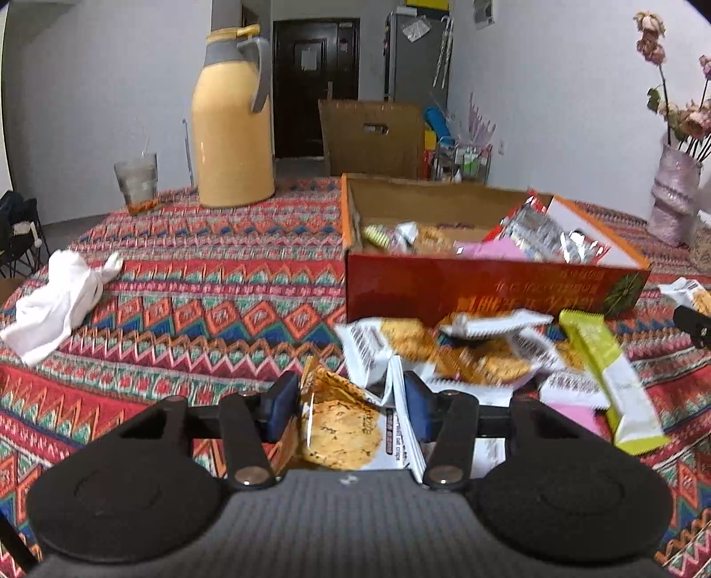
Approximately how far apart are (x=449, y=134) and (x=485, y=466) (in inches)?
108.30

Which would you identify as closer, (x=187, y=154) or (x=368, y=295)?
(x=368, y=295)

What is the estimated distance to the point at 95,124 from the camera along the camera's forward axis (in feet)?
6.603

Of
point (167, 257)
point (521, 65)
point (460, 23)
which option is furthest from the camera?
point (460, 23)

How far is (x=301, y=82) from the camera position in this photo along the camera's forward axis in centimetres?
386.6

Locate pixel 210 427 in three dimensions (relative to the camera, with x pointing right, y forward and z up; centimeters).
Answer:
(-4.5, 9.4, -4.2)

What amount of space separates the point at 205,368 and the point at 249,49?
47.0cm

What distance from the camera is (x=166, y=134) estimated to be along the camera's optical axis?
2.210 metres

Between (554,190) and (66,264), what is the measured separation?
162.3cm

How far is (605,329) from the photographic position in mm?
238

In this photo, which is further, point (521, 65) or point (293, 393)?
point (521, 65)

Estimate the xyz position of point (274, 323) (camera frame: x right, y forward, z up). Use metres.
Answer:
(-0.063, 0.271, -0.022)

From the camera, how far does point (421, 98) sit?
8.347 ft

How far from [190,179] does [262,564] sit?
296.0cm

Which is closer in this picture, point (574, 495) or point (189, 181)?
point (574, 495)

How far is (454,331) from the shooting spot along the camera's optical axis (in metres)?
0.238

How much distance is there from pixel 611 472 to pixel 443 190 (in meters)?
0.424

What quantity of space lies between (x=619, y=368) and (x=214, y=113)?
59.2 centimetres

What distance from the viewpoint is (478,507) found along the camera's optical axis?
0.158 feet

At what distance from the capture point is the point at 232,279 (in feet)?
1.073

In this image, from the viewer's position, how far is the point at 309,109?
4091 millimetres

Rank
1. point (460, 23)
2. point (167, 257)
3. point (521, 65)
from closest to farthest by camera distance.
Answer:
1. point (167, 257)
2. point (521, 65)
3. point (460, 23)

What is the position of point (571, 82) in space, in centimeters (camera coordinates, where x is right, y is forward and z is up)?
(92.4, 93.5, 89.5)
